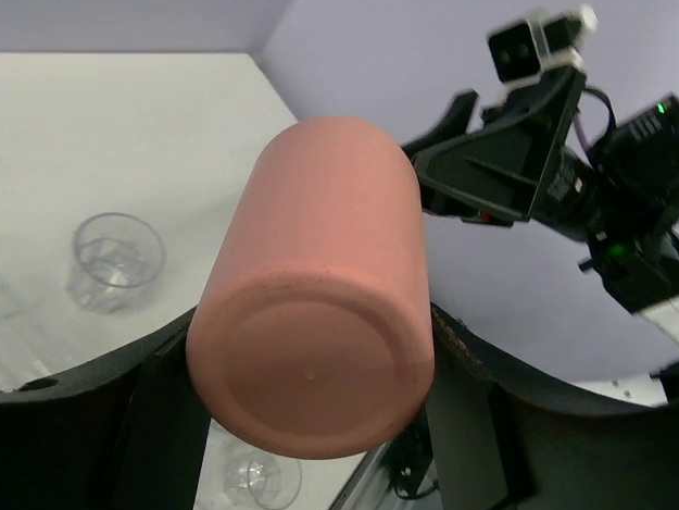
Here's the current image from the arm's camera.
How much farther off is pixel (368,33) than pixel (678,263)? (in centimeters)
44.2 centimeters.
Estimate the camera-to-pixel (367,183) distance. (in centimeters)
13.0 centimeters.
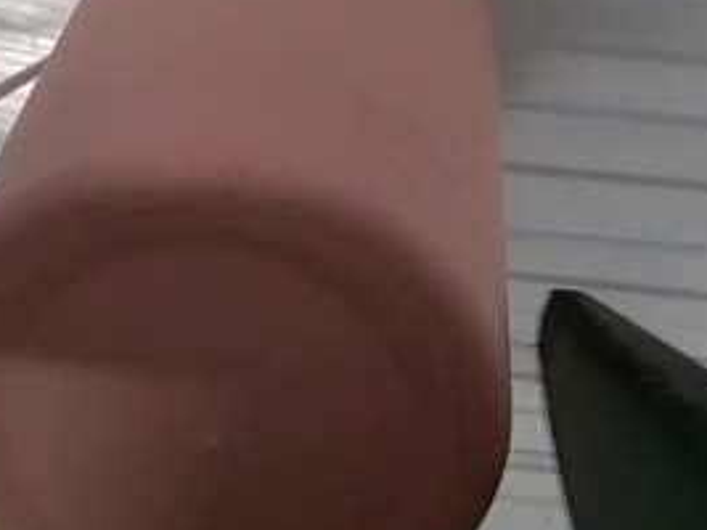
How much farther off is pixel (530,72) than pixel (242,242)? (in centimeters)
14.9 centimeters.
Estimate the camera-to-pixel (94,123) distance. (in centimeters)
9.9 centimeters.
